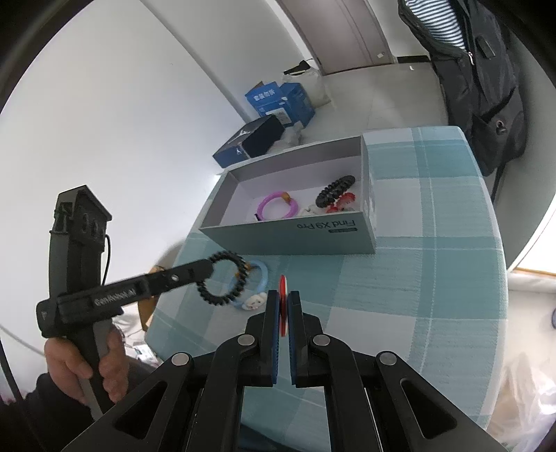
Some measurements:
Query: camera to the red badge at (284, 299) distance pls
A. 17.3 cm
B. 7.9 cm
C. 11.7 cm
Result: C
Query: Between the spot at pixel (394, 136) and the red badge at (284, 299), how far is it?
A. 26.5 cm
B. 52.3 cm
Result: A
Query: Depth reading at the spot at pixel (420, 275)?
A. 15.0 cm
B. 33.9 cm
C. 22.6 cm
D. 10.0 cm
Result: A
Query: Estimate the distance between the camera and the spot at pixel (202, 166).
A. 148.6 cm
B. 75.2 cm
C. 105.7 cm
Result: C
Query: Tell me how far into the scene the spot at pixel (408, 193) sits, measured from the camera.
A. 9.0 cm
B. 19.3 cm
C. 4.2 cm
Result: B
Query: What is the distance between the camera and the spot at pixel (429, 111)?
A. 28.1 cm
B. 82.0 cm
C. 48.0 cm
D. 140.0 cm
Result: B
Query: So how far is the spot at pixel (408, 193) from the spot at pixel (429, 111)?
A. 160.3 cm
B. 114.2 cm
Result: B
